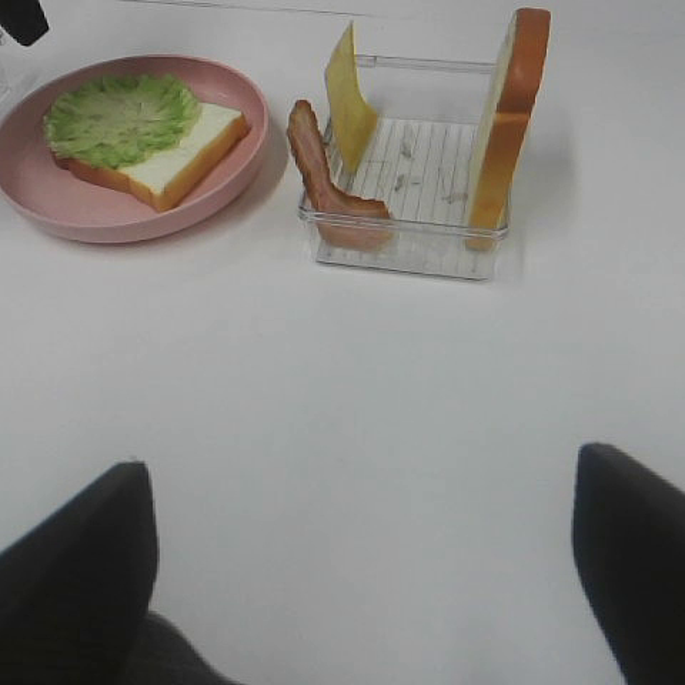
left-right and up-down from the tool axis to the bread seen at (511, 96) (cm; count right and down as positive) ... 10, -4
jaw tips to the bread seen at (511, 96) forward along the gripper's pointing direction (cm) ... 32
